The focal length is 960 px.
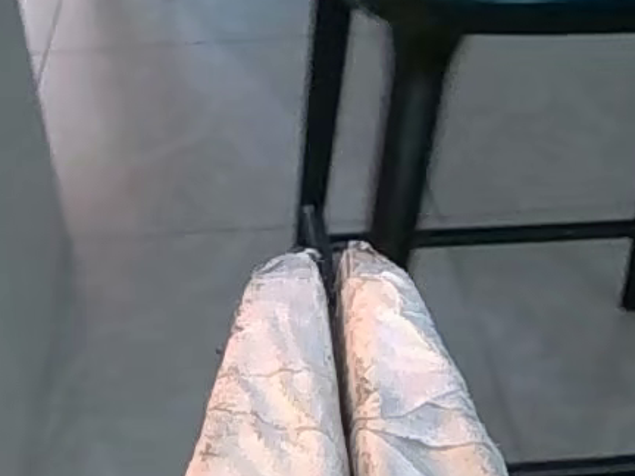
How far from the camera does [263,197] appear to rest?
141.3 centimetres

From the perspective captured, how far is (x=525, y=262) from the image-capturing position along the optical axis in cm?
128.2

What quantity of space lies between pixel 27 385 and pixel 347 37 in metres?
0.49

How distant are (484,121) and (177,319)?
65.4cm

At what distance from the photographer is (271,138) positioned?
1.55 meters

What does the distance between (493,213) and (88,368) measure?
0.60m

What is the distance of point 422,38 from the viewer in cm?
60.6

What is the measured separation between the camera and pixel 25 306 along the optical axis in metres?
1.03

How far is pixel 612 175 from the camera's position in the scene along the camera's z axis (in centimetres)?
145.0

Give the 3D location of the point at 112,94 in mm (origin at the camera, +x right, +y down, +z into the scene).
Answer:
(-361, -249, 1688)

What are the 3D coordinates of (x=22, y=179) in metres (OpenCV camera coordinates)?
(-0.332, -0.065, 1.068)

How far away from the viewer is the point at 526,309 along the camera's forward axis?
120.8cm

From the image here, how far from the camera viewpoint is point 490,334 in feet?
3.83

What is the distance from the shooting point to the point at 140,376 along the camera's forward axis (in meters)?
1.11

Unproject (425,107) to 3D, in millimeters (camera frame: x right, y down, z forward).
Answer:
(68, -83, 641)

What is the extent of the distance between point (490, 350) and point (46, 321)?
1.734 ft

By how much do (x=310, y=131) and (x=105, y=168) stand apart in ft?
2.00
